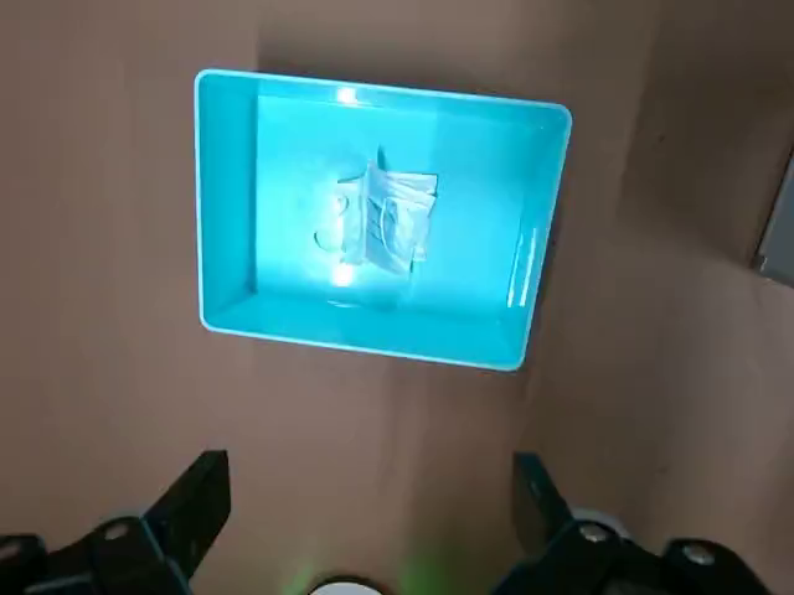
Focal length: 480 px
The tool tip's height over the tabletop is 38.9 centimetres.
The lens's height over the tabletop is 52.0 centimetres.
